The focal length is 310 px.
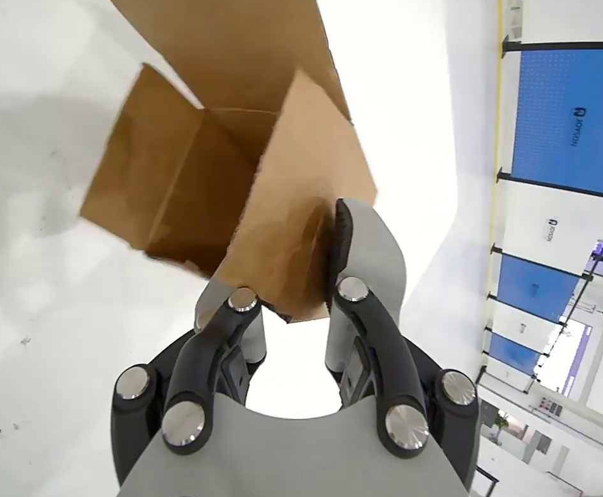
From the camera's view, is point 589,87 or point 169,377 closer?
point 169,377

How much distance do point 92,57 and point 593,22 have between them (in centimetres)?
286.5

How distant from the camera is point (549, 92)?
6.957ft

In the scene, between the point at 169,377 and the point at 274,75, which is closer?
the point at 169,377

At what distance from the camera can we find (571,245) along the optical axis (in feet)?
10.530

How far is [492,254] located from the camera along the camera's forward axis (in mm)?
3994

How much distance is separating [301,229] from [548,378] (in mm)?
6832

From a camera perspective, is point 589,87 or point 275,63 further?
point 589,87

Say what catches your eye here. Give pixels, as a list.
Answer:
- carton (206, 18)

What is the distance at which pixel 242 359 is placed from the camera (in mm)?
92

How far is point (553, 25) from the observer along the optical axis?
69.11 inches

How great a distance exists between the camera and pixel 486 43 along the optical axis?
1.887 m

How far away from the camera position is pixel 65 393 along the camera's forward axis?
18.0cm

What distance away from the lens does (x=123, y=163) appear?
0.472ft

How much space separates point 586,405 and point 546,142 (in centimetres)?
477.3

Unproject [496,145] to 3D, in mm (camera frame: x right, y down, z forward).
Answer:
(1894, -1000, 2714)

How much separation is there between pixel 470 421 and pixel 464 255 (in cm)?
340.0

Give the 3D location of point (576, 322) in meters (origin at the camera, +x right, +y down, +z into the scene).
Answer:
(4.699, 1.306, 4.872)
